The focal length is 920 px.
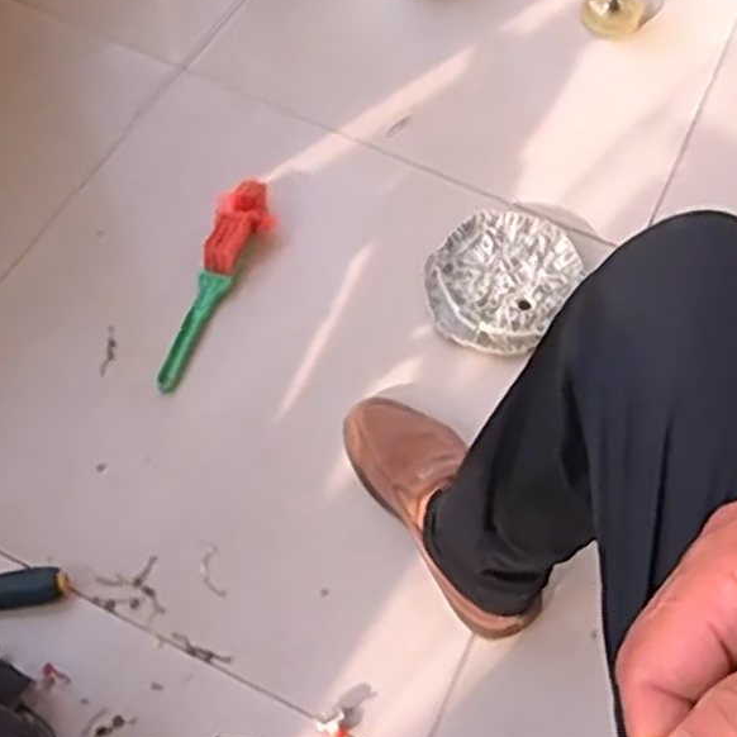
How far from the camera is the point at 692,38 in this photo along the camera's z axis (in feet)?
4.11

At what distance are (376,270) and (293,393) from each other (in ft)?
0.57

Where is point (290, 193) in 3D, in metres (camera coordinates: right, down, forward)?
(-0.086, -0.193, 1.016)

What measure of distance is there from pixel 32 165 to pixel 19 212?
0.07 m

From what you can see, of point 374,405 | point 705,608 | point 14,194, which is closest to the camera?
point 705,608

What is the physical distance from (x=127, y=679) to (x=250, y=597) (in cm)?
12.3

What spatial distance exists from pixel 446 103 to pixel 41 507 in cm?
65.1

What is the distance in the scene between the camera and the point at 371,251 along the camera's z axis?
3.280 feet

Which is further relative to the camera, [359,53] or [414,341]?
[359,53]

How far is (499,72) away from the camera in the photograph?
1.16m

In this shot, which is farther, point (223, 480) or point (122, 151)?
point (122, 151)

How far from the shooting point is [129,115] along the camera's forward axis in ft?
3.47

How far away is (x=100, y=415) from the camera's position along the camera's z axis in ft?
2.94

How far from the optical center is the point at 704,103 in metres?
1.20

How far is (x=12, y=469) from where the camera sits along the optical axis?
2.844ft

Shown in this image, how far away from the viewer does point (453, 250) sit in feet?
3.20

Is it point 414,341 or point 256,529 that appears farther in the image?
point 414,341

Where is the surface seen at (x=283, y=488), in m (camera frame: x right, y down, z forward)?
(-0.081, 0.114, 0.874)

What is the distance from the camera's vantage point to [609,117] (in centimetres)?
114.8

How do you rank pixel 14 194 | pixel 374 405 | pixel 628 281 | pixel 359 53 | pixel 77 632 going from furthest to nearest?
pixel 359 53, pixel 14 194, pixel 374 405, pixel 77 632, pixel 628 281

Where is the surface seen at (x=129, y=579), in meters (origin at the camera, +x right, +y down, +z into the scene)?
(-0.213, 0.188, 0.825)

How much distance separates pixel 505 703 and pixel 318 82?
748 mm

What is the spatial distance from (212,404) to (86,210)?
0.905 feet
